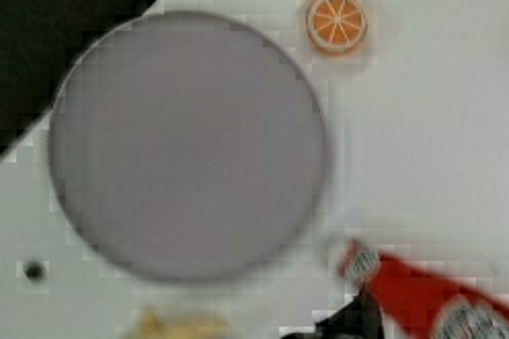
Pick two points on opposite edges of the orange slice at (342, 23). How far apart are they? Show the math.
True size ≈ 5.5 cm
Endpoints: (304, 23), (366, 23)
Size in the image = 366 − 304 = 62 px
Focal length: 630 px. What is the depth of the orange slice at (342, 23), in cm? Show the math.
Depth = focal length × true size / size in the image = 630 × 5.5 / 62 = 55.9 cm
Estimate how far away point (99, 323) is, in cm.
56.6
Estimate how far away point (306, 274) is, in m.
0.574
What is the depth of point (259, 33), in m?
0.567
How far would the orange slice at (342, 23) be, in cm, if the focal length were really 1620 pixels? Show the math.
Depth = focal length × true size / size in the image = 1620 × 5.5 / 62 = 143.7 cm
